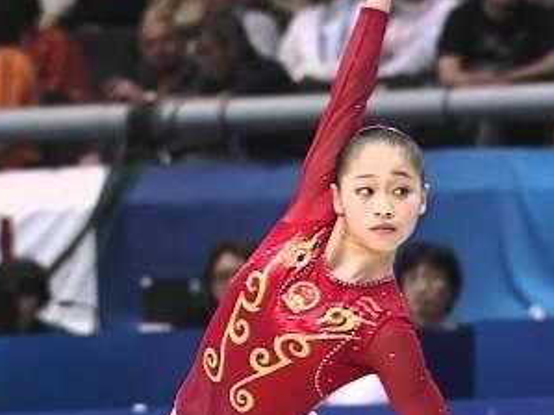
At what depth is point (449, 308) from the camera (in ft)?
56.1

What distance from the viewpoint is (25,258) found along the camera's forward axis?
1862 cm

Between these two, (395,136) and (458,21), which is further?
(458,21)

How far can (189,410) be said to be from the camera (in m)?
11.9

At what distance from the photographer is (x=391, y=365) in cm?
1142

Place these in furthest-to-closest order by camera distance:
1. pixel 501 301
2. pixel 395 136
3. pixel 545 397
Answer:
pixel 501 301 > pixel 545 397 > pixel 395 136

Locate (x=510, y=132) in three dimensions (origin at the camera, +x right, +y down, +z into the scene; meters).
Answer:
(0.89, -0.28, 19.24)

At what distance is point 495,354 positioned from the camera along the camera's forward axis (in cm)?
1619

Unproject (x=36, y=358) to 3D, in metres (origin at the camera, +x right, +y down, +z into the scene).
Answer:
(-0.81, 0.51, 17.07)

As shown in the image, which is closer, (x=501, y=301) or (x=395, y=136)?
(x=395, y=136)

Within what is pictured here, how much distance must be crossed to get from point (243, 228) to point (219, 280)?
1.03 metres

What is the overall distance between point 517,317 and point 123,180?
1.80 m

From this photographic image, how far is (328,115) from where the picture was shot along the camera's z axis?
469 inches

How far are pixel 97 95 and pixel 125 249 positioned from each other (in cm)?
133

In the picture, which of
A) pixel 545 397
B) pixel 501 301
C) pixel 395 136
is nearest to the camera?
pixel 395 136

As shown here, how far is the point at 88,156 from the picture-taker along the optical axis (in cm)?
1988

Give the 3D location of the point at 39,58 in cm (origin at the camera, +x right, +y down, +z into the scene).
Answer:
(-94, -59, 2010)

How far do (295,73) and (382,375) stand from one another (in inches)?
318

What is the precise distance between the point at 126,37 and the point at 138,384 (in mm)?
4411

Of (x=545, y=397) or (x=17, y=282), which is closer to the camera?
(x=545, y=397)

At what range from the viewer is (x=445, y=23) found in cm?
1965

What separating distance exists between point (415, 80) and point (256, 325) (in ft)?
25.1

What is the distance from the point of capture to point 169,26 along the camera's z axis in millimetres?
20219
